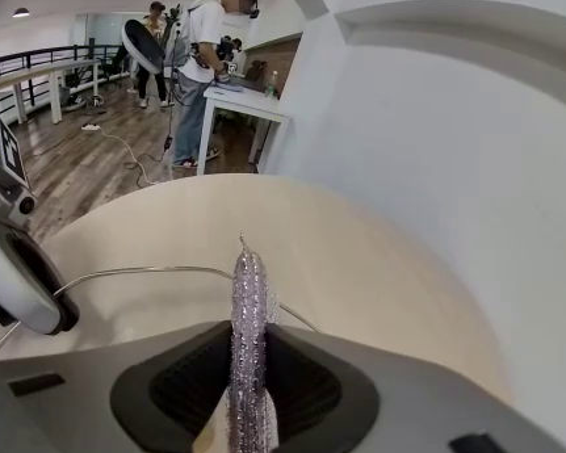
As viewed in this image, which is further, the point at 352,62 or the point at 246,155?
the point at 246,155

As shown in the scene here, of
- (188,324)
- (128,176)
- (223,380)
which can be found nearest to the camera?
(223,380)

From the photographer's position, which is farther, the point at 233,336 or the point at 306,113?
the point at 306,113

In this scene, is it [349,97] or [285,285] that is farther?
[349,97]

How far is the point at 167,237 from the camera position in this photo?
25.2cm

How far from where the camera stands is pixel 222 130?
2.448 meters

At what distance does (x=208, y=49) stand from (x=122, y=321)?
4.851ft

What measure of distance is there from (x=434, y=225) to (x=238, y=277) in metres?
0.741

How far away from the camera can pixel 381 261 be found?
40.3 centimetres

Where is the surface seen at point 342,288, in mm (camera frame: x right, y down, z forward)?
(95, 98, 312)

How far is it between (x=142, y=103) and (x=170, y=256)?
3.396m

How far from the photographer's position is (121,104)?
2097mm

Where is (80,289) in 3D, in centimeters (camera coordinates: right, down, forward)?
(-22.4, 7.6, 15.0)

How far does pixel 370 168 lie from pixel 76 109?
142.11 inches

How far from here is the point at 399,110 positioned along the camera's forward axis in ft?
2.452

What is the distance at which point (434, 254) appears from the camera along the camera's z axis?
0.530 m

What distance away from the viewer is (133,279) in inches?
7.50

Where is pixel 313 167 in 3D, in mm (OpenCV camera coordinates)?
(207, -390, 1296)

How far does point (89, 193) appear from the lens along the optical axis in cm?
95.5

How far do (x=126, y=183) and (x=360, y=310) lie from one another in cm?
158.4

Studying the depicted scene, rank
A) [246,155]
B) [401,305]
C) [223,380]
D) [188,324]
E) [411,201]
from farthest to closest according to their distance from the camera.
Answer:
[246,155] → [411,201] → [401,305] → [188,324] → [223,380]

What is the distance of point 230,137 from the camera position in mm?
2379

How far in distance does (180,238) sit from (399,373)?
0.278 metres
